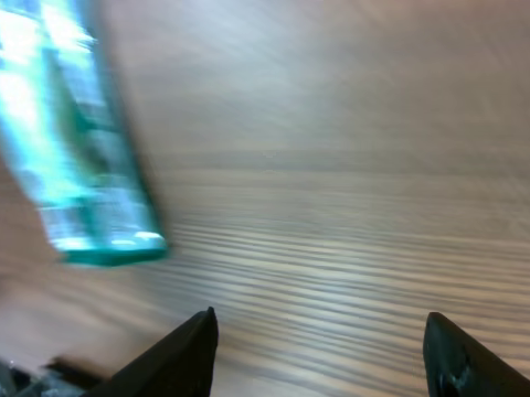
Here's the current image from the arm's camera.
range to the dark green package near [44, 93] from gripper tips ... 29.4 centimeters
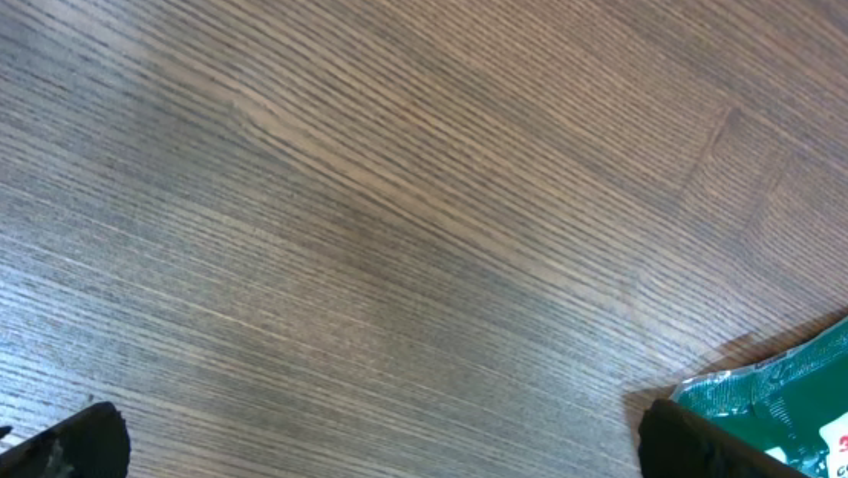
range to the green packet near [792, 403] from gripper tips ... 22.1 centimeters
